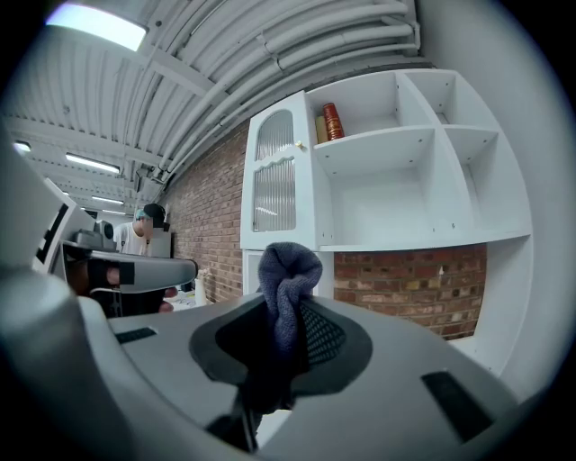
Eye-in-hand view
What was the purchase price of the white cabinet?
The price of the cabinet cannot be determined from the photo.

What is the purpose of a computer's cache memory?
Cache memory stores frequently used data so that the processor can access it more quickly.

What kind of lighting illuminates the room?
The room is illuminated by bright, white artificial lights mounted overhead.

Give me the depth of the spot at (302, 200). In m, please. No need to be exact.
0.38

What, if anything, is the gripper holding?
The gripper is holding a bunched, dark bluish-purple cloth.

